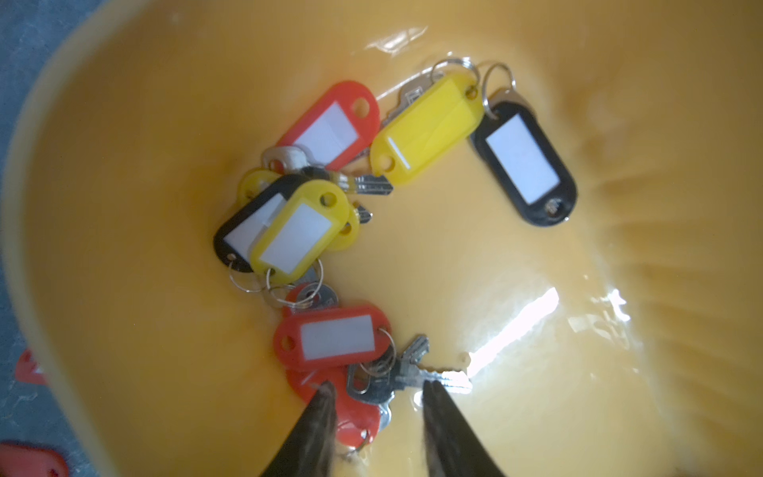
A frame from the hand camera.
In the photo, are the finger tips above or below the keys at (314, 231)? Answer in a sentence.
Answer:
The finger tips appear below the keys at (314, 231) in the photo.
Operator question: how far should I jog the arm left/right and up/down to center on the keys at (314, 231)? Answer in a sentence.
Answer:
Pointing the fingers straight at the keys at (314, 231) calls for a shift of 2 cm left and 5 cm up.
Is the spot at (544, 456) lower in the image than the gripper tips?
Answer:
Yes.
